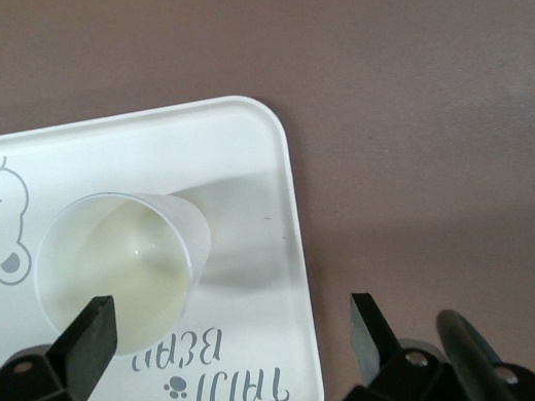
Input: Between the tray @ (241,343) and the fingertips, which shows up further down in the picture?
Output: the tray @ (241,343)
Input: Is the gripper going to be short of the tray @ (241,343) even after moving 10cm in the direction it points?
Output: nope
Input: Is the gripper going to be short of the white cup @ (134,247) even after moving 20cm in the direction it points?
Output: nope
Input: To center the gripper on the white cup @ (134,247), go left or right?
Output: left
